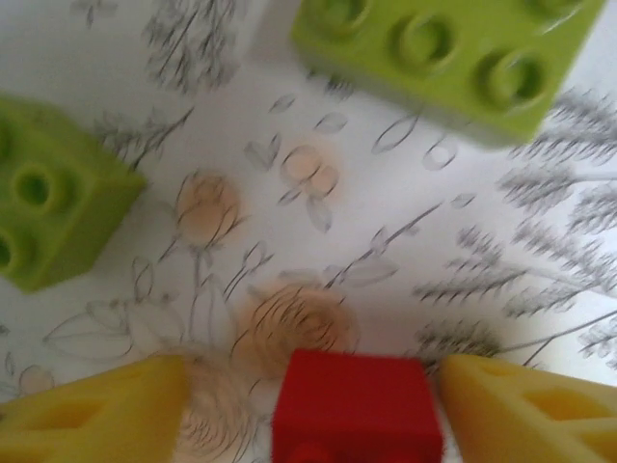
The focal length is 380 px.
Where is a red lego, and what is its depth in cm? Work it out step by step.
Location: (355, 410)
Endpoints: (276, 407), (434, 407)
Size in pixels = 434 - 276 = 158 px
True size ≈ 3.1 cm
Distance = focal length · true size / size in pixels = 380 · 3.1 / 158 = 7.5 cm
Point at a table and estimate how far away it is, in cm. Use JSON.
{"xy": [405, 270], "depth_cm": 9.0}
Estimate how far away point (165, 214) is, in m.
0.094
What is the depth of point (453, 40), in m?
0.061
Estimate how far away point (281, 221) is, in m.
0.091
